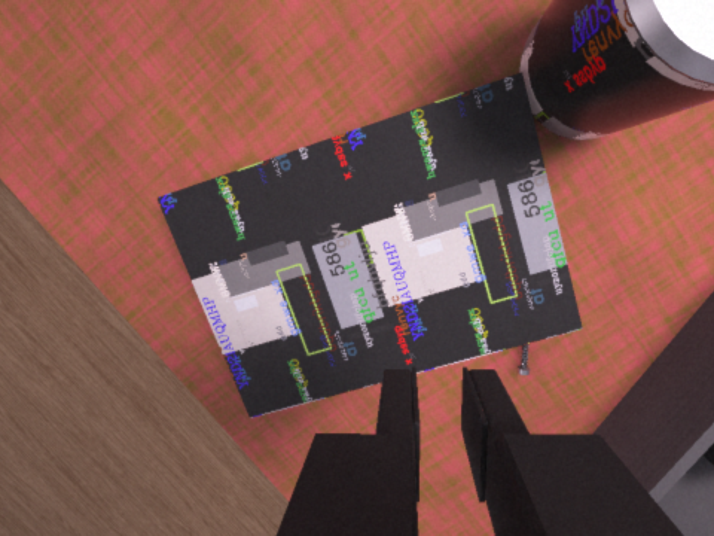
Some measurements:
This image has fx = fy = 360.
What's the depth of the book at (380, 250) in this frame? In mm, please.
205mm.
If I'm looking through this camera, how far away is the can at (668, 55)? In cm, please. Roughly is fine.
9cm.
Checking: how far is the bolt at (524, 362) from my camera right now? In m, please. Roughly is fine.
0.22m.
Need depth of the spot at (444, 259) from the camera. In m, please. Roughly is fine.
0.20m.
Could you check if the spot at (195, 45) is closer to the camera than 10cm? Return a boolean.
False
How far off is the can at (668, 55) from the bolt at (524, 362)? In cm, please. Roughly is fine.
17cm.
